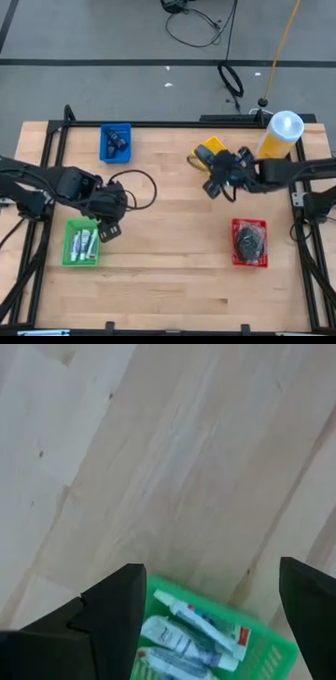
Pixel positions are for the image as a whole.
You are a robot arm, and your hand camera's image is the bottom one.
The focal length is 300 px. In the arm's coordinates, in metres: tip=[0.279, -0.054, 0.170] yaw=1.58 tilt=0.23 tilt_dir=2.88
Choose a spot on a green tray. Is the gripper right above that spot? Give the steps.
Green tray: at (265, 647)
Where the gripper would land: (183, 510)
Error right in the image ≈ 0.074 m
Error up in the image ≈ -0.124 m
Image right, in the arm's axes = (cos(yaw), sin(yaw)) = (cos(1.58), sin(1.58)) = (-0.009, 1.000)
Image up, in the arm's axes = (-sin(yaw), cos(yaw)) = (-1.000, -0.009)
Move = error right × image right + error up × image up = 0.074 × (-0.009, 1.000) + (-0.124) × (-1.000, -0.009) = (0.123, 0.075) m
Target = tip + move = (0.279, -0.054) + (0.123, 0.075) = (0.402, 0.021) m
Length of the move = √(0.123² + 0.075²) = 0.144 m
Lined up (within 0.02 m)? 0.144 ≥ 0.02, so no
